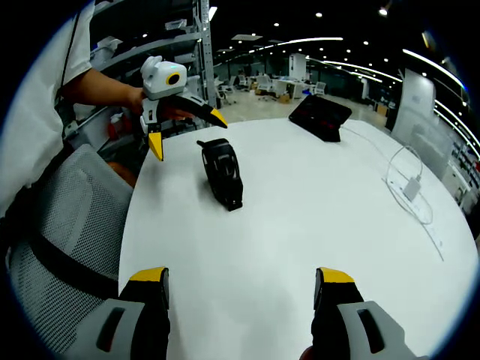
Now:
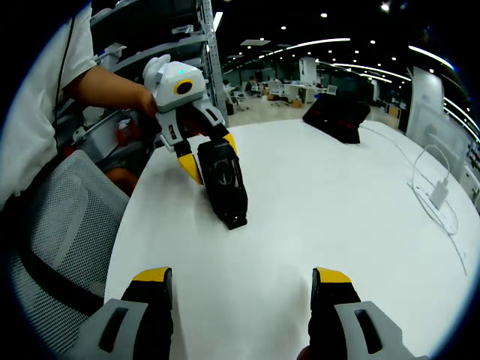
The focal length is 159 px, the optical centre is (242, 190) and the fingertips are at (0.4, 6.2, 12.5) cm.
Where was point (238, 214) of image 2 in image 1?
[235, 199]
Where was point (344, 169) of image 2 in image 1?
[324, 165]
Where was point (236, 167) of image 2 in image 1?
[235, 162]
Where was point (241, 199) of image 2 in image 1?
[239, 187]
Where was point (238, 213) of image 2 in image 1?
[236, 198]
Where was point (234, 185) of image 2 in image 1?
[233, 176]
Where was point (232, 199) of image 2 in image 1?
[231, 187]
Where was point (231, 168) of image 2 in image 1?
[231, 162]
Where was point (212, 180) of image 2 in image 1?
[216, 171]
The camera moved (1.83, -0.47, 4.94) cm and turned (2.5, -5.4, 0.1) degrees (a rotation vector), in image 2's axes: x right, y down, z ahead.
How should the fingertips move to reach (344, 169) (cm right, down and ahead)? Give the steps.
Match in image 1: (324, 165)
Lens distortion: too large to triangulate
Estimated depth ~ 25.7 cm
Right of the camera ~ 19.6 cm
Down from the camera ~ -4.0 cm
Offset = (right, down, depth) - fingertips = (19.6, -4.0, 25.7) - (0.4, 6.2, 12.5) = (19.2, -10.2, 13.2) cm
Between the fingers? no
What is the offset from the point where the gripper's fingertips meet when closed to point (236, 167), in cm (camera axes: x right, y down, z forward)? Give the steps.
Match in image 1: (235, 162)
Lens distortion: small
Without the rotation = (235, 162) rotated by (-2.5, 5.4, -0.1) degrees = (250, 169)
Disparity in x = 250 - 236 = 14 px
Pixels from centre = 250 - 242 = 8 px
Depth = (focal length * move right - pixels from centre * move ahead) / disparity = (159 * 1.83 - 8 * 4.94) / 14 = (290.97 - 39.52) / 14 = 251.45 / 14 = 18.0 cm
Right of the camera = (x - centre x) * depth / focal length = (236 - 242) * 18.0 / 159 = -0.7 cm
Down from the camera = (y - centre y) * depth / focal length = (167 - 190) * 18.0 / 159 = -2.6 cm
Offset = (right, down, depth) - fingertips = (-0.7, -2.6, 18.0) - (0.4, 6.2, 12.5) = (-1.1, -8.8, 5.5) cm
Between the fingers? no
